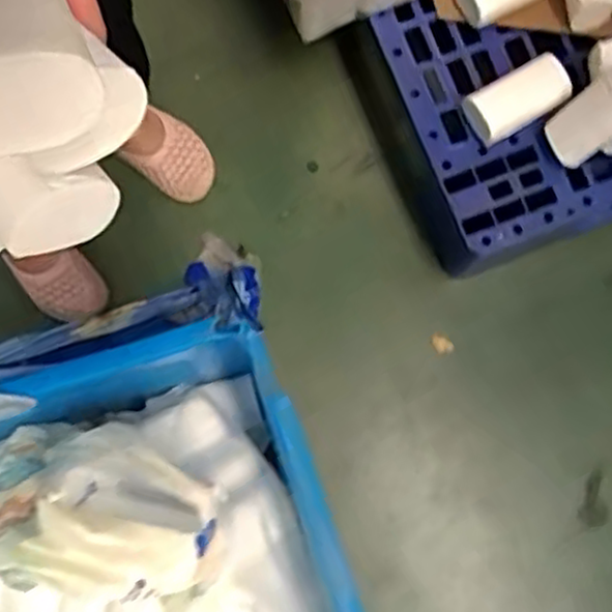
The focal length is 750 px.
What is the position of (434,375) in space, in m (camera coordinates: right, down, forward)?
(0.188, 0.103, 1.094)

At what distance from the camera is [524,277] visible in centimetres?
111.9

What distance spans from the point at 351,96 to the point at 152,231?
35.9 centimetres

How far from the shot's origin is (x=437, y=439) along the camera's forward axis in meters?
1.087

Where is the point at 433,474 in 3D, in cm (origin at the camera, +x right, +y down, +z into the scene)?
(18.7, 24.8, 108.4)

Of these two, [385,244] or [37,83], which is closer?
[37,83]

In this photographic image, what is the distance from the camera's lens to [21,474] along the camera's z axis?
2.211 feet

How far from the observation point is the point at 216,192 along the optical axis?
44.80 inches

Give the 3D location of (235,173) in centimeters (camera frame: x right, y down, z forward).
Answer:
(-10.6, -19.7, 114.6)

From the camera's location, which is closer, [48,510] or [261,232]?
[48,510]

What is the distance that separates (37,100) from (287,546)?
568 mm

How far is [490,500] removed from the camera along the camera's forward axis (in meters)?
1.086

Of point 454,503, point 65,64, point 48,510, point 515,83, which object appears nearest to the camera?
point 65,64

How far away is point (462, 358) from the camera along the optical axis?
3.626ft

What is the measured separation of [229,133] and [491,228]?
16.61 inches

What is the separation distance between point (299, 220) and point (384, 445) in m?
0.361

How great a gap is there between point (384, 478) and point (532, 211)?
1.404ft

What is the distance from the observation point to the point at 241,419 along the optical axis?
2.800ft

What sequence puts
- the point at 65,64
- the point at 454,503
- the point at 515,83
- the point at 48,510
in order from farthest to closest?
the point at 454,503
the point at 515,83
the point at 48,510
the point at 65,64

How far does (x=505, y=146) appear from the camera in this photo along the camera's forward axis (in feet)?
3.262

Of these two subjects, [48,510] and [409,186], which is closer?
[48,510]

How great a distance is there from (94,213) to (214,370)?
464 millimetres

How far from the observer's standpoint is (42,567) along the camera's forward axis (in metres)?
0.601
